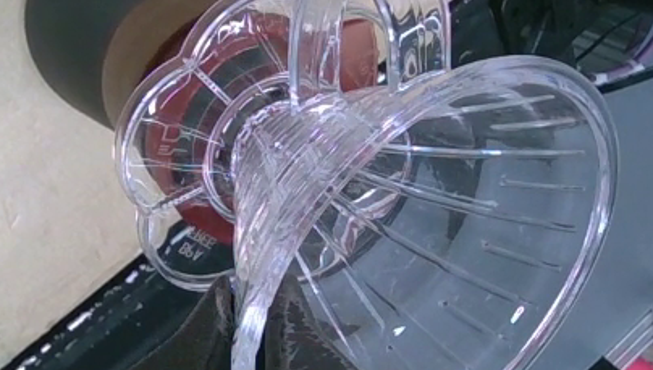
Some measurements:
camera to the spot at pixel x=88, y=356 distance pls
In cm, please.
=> 37.6 centimeters.
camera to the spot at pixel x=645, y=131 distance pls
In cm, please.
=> 59.6 centimeters.
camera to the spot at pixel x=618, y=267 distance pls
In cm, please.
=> 68.6 centimeters.
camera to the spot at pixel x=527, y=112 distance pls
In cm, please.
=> 16.7 centimeters.
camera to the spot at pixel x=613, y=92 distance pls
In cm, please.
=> 54.0 centimeters.
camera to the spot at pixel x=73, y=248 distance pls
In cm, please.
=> 34.3 centimeters.
